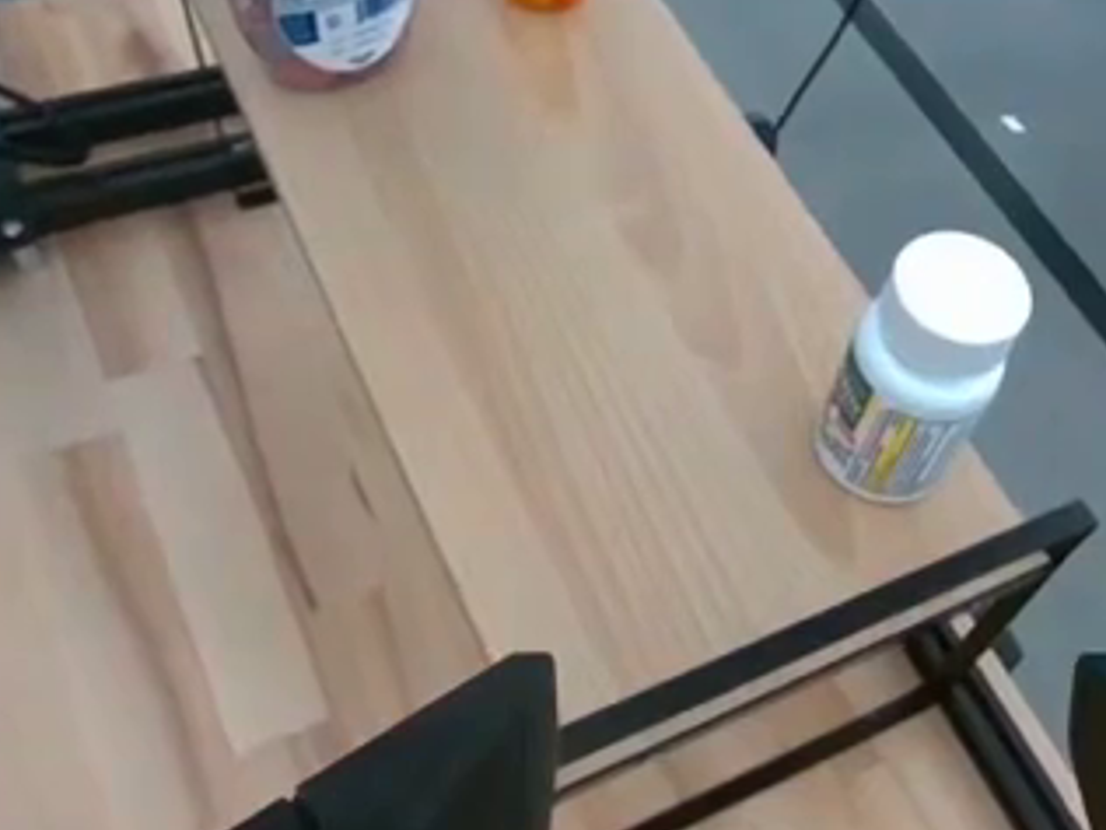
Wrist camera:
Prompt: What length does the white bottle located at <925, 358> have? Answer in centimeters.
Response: 9.9 centimeters

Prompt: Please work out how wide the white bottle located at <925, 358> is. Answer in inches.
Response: 1.9 inches

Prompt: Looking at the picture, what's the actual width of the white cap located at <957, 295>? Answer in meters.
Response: 0.041 meters

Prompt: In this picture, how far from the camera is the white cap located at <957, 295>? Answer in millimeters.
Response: 345 millimeters

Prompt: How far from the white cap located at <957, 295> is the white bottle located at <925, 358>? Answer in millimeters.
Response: 21 millimeters

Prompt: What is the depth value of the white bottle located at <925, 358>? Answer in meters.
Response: 0.349 meters

